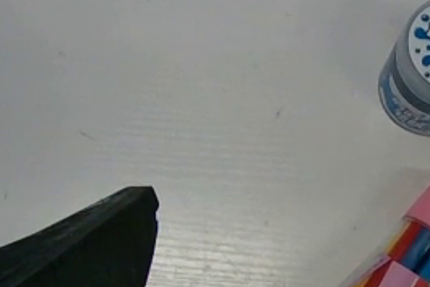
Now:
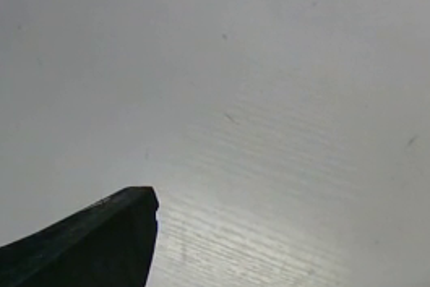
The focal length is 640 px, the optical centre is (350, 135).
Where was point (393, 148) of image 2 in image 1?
[262, 123]
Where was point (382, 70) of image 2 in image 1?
[233, 47]
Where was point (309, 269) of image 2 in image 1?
[202, 266]
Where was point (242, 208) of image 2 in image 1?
hidden
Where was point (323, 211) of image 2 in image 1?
[204, 204]
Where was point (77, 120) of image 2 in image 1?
out of view
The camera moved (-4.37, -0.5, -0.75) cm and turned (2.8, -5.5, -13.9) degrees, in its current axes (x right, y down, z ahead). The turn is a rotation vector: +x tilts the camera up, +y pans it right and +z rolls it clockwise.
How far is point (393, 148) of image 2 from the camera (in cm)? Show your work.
Match in image 1: (262, 123)
Lens distortion: small
Without the rotation = (262, 123) rotated by (-2.8, 5.5, 13.9) degrees = (325, 141)
Parallax in x = 325 − 393 = -68 px
Pixels from centre = 325 − 350 = -25 px
Depth = (focal length × move right − pixels from centre × move ahead) ÷ parallax = (640 × (-4.37) − (-25) × (-0.75)) ÷ (-68) = (-2796.8 − 18.75) ÷ (-68) = -2815.55 ÷ (-68) = 41.4 cm
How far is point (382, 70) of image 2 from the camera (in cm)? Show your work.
Match in image 1: (233, 47)
Lens distortion: small
Without the rotation = (233, 47) rotated by (-2.8, 5.5, 13.9) degrees = (316, 62)
Parallax in x = 316 − 382 = -66 px
Pixels from centre = 316 − 350 = -34 px
Depth = (focal length × move right − pixels from centre × move ahead) ÷ parallax = (640 × (-4.37) − (-34) × (-0.75)) ÷ (-66) = (-2796.8 − 25.5) ÷ (-66) = -2822.3 ÷ (-66) = 42.8 cm
